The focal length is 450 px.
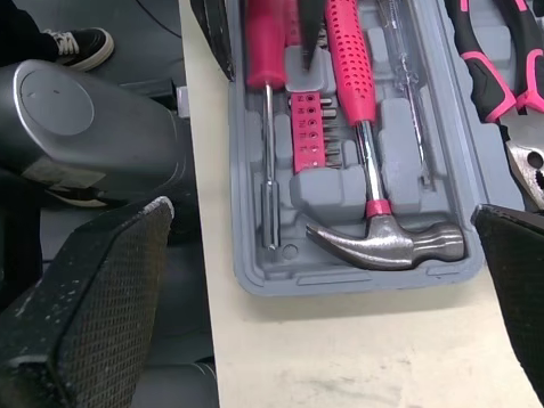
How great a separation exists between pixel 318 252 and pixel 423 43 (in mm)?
136

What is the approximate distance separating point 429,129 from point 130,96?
269 millimetres

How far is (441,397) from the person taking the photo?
0.684 feet

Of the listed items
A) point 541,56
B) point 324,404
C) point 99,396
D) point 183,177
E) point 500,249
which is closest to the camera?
point 99,396

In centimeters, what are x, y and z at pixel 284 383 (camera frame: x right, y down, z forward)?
(0.6, 8.4, 21.3)

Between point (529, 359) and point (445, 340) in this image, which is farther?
point (445, 340)

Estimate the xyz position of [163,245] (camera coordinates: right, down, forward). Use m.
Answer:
(-0.023, 0.009, 0.098)

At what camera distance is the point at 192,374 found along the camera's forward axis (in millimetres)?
352

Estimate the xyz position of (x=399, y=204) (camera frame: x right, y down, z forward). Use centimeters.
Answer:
(6.5, 0.0, 22.3)

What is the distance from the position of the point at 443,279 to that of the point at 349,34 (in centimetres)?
14.6

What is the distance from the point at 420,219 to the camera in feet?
0.73

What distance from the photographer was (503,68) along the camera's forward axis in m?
0.25

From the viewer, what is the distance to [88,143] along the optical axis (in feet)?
1.14

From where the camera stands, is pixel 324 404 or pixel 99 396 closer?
pixel 99 396

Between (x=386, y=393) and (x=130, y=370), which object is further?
(x=386, y=393)

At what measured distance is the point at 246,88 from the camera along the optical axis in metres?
0.25

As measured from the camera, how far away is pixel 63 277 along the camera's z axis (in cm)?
6.6

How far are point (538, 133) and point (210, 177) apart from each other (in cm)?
18.1

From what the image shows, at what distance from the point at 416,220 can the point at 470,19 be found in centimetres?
13.6

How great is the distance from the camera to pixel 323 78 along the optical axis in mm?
247

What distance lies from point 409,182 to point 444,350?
0.274ft

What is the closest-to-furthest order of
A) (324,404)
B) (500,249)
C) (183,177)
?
(500,249) < (324,404) < (183,177)

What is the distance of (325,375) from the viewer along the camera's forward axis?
21.3 centimetres
